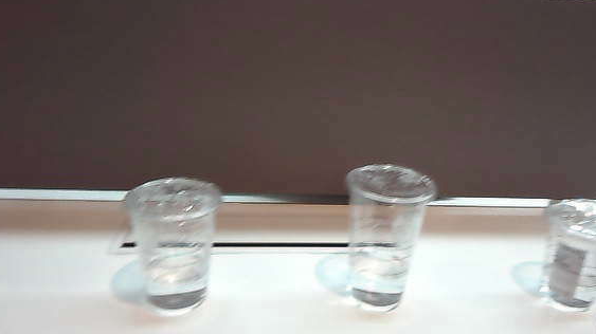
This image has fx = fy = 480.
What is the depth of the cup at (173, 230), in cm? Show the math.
Actual size ≈ 14.5 cm
Opposite edges: (173, 178), (173, 314)
Size in the image = 314 - 178 = 136 px
Distance = focal length · actual size / size in the image = 480 · 14.5 / 136 = 51.2 cm
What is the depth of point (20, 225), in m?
0.660
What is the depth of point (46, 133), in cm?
68.5
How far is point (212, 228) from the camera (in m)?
0.503
